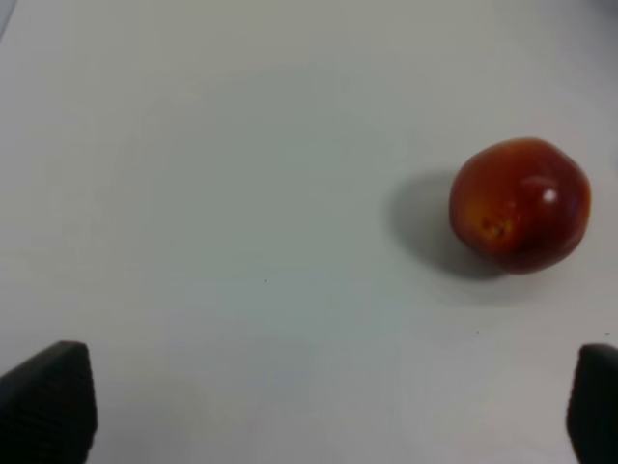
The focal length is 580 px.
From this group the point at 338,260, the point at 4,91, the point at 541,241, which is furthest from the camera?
the point at 4,91

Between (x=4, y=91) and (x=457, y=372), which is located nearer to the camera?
(x=457, y=372)

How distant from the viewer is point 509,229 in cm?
31.2

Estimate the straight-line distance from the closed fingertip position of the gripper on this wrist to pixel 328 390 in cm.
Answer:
21.0

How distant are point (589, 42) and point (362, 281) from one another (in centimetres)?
26.6

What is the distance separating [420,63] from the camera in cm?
44.0

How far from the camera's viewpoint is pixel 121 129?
413 millimetres

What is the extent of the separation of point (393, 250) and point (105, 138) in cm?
21.3

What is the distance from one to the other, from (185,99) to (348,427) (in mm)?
255

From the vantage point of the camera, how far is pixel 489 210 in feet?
1.034

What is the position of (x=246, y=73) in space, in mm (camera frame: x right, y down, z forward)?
(-50, -120, 437)

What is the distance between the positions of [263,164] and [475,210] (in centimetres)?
14.9

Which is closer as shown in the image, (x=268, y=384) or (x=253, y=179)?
(x=268, y=384)

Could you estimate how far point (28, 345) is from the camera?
33.8cm

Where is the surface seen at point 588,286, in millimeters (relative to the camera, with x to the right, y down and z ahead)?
(164, 31, 355)

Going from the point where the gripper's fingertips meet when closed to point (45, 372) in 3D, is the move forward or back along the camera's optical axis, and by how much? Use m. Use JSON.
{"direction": "back", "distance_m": 0.020}

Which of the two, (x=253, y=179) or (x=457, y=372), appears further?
(x=253, y=179)

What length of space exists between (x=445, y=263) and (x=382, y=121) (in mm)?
116

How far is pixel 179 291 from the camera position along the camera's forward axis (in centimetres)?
35.4

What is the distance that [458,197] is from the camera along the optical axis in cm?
33.2

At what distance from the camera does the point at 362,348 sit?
33.8 centimetres

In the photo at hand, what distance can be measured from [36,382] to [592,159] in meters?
0.386

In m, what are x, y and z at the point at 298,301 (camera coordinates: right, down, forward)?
(-0.009, 0.039, 0.351)

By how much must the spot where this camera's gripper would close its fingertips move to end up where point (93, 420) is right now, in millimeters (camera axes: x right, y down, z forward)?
(-50, 9, 1)

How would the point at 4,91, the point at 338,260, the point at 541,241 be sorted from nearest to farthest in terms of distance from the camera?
the point at 541,241 → the point at 338,260 → the point at 4,91

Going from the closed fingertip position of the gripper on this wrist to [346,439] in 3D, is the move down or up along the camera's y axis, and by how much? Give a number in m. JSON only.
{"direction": "down", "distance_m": 0.078}

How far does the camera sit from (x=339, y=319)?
0.346 metres
